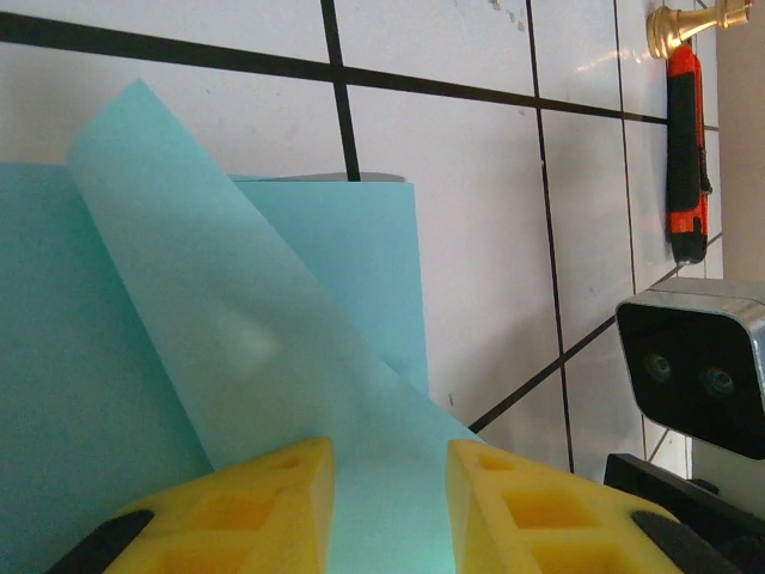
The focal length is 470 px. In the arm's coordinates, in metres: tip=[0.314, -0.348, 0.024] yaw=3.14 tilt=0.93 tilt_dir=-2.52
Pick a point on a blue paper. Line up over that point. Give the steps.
Blue paper: pixel (269, 367)
Where the gripper would land: (348, 449)
Error right in the image ~ -0.020 m
Error up in the image ~ 0.020 m
Image right, in the arm's axes = (cos(yaw), sin(yaw)) = (cos(3.14), sin(3.14)) = (-1.000, 0.002)
Image up, in the arm's axes = (-sin(yaw), cos(yaw)) = (-0.002, -1.000)
Move = error right * image right + error up * image up = -0.020 * (-1.000, 0.002) + 0.020 * (-0.002, -1.000) = (0.020, -0.020) m
New position = tip + move = (0.314, -0.348) + (0.020, -0.020) = (0.334, -0.368) m
Distance to move = sqrt(0.020**2 + (-0.020)**2) = 0.028 m
Lined up to begin with (within 0.02 m)? 0.028 >= 0.02, so no
